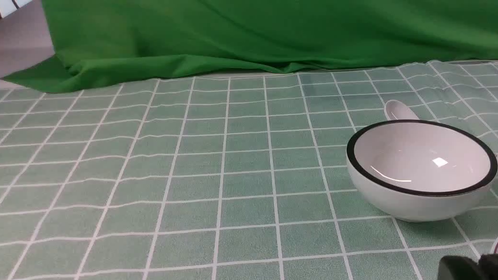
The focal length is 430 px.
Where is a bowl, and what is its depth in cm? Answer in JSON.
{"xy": [421, 164], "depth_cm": 37.4}
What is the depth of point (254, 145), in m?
0.45
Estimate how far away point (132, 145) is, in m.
0.45
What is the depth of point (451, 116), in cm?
50.1
